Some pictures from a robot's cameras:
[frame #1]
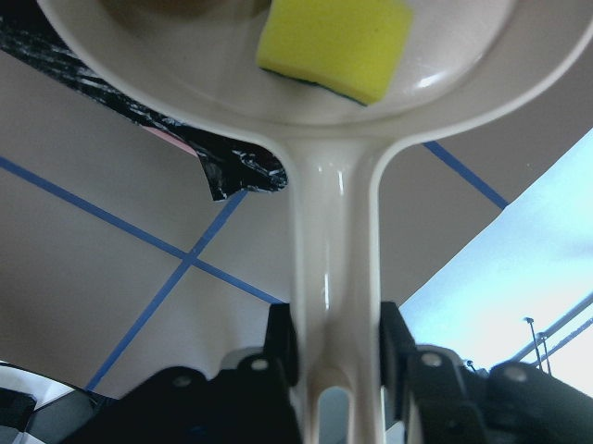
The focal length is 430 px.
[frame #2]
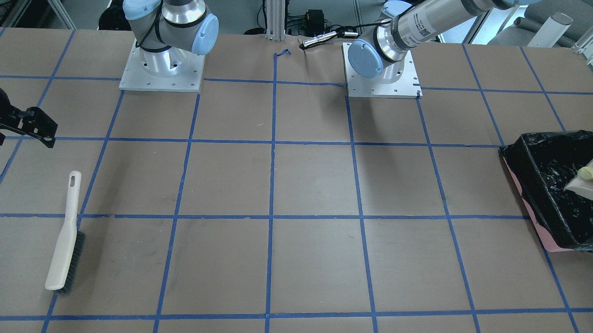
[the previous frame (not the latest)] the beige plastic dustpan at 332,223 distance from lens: 0.150 m
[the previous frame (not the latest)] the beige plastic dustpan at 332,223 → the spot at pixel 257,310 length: 0.360 m
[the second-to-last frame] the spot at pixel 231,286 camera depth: 0.468 m
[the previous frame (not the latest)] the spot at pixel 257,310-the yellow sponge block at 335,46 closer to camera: The yellow sponge block at 335,46
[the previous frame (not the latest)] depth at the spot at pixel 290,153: 0.151 m
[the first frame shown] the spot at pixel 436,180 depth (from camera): 0.432 m
